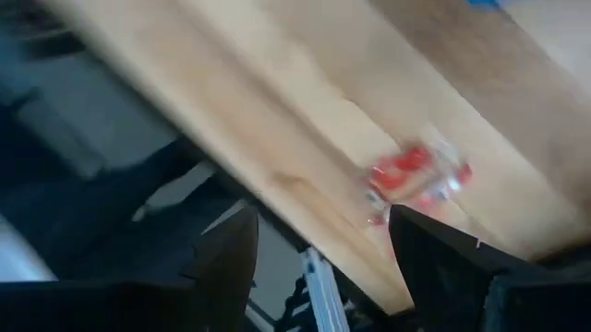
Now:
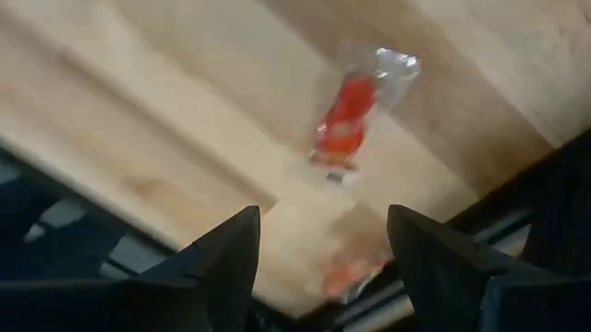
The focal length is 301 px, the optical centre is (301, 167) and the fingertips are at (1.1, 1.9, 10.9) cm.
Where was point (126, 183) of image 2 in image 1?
[276, 177]
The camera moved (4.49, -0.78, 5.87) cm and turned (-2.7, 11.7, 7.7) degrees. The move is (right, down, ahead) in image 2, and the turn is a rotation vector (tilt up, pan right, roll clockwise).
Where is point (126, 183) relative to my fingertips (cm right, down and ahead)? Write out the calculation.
Match in image 1: (276, 177)
Lens distortion: small
Corrected for the turn = (276, 177) rotated by (2.7, -11.7, -7.7) degrees = (213, 171)
Shift in x = 213 - 126 = 87 px
Pixels from centre = 213 - 301 = -88 px
Depth = (focal length * move right - pixels from centre * move ahead) / shift = (301 * 4.49 - (-88) * 5.87) / 87 = (1351.49 - (-516.56)) / 87 = 1868.05 / 87 = 21.5 cm
Right of the camera = (x - centre x) * depth / focal length = (126 - 301) * 21.5 / 301 = -12.5 cm
Down from the camera = (y - centre y) * depth / focal length = (183 - 167) * 21.5 / 301 = 1.1 cm
Offset = (right, down, depth) - fingertips = (-12.5, 1.1, 21.5) - (1.1, 1.9, 10.9) = (-13.6, -0.8, 10.6) cm
Would closing now pinch that exact spot? no
